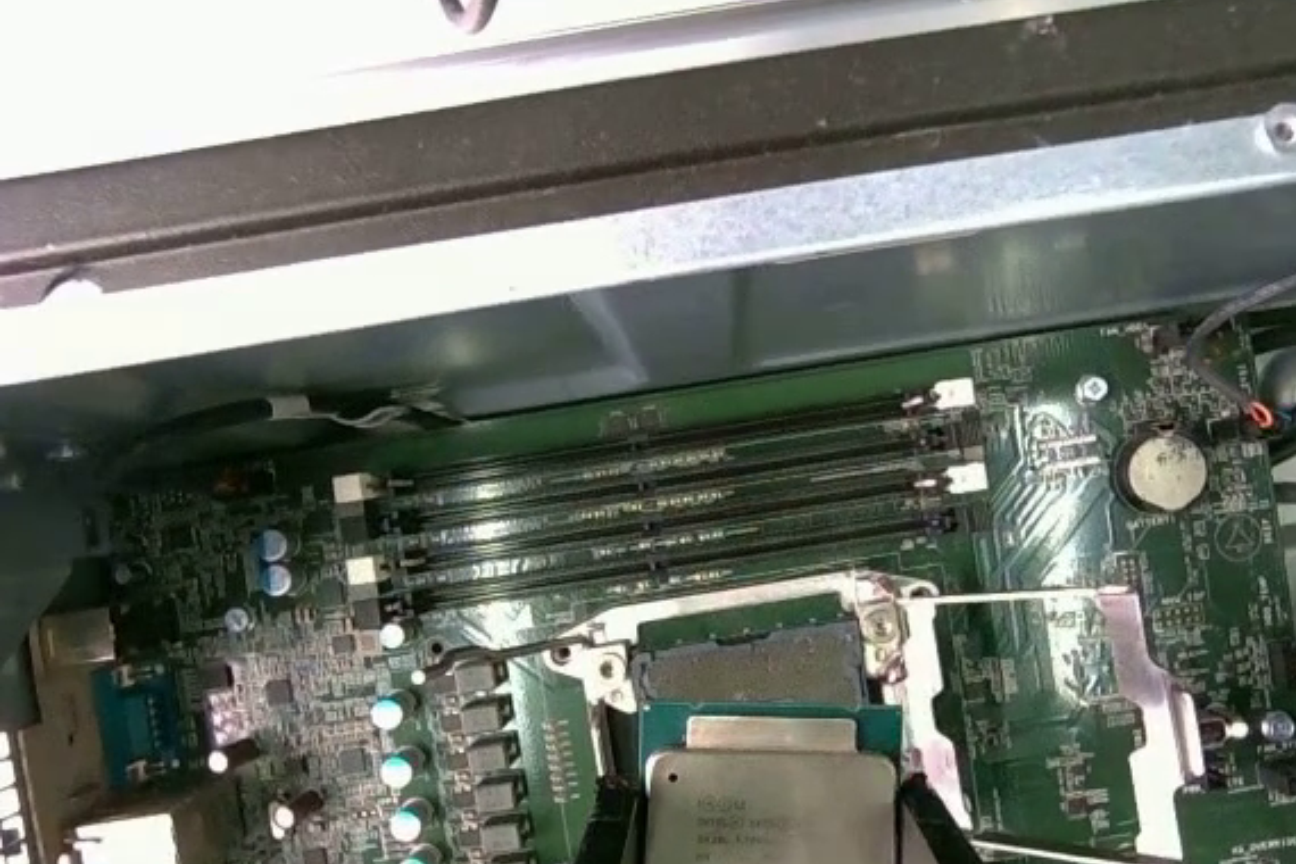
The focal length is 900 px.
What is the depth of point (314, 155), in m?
0.08
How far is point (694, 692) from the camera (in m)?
0.23
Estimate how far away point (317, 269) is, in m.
0.09
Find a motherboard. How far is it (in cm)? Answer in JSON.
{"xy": [1003, 540], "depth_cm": 23.6}
